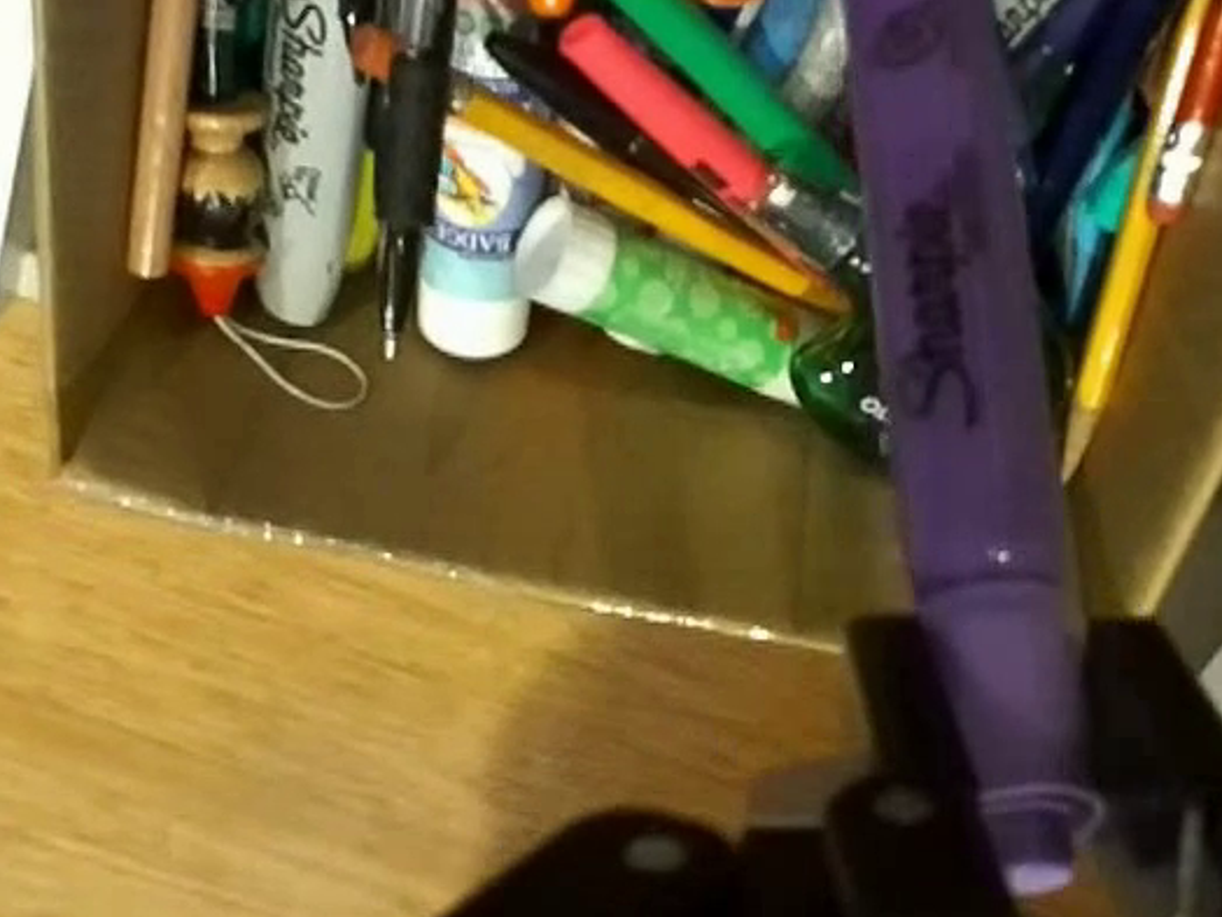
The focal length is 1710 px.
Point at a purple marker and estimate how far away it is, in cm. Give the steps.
Pixel: (961, 250)
Opposite edges: (883, 395), (1045, 377)
Apparent size = sqrt((1045 - 883)^2 + (395 - 377)^2) = 163 px
Actual size: about 1.6 cm
Distance from the camera = focal length * actual size / apparent size = 1710 * 1.6 / 163 = 16.8 cm
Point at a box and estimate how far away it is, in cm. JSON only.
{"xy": [507, 484], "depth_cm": 33.0}
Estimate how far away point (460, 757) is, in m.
1.13
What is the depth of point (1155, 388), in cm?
30.8
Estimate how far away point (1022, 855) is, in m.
0.15
